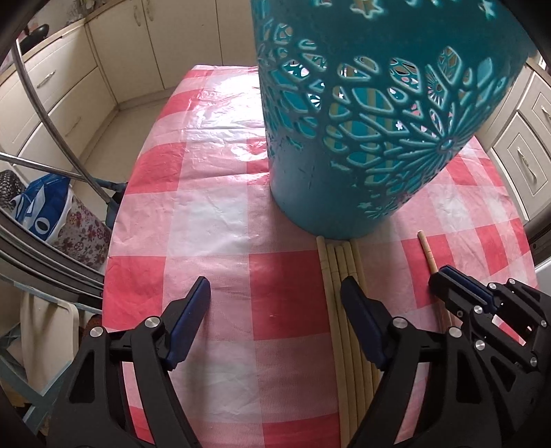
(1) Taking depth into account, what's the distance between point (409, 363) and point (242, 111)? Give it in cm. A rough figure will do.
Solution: 24 centimetres
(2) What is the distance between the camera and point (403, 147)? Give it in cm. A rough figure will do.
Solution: 6 centimetres
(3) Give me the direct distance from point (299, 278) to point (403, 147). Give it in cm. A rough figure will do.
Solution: 10 centimetres
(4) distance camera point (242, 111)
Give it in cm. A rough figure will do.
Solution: 21 centimetres
